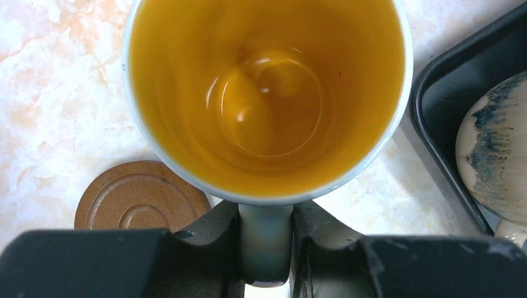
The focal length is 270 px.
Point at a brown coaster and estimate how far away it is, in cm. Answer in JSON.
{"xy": [138, 197], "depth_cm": 20.8}
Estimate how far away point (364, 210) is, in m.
0.209
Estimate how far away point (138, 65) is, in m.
0.082
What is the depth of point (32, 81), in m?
0.218
